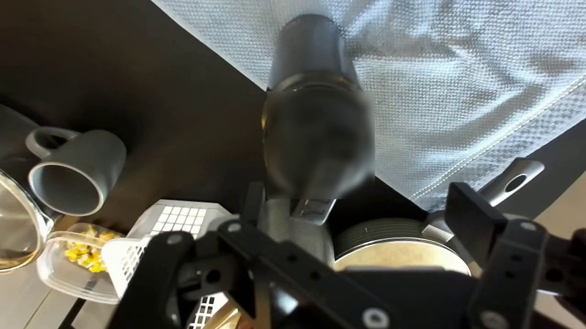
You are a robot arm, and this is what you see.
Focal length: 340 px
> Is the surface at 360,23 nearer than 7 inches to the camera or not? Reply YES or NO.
NO.
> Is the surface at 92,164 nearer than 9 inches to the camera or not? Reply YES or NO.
NO.
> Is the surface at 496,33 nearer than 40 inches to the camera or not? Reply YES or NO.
YES.
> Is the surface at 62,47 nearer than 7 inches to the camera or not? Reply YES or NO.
NO.
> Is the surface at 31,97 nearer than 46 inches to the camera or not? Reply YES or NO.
YES.
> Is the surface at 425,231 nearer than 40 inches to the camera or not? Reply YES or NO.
YES.
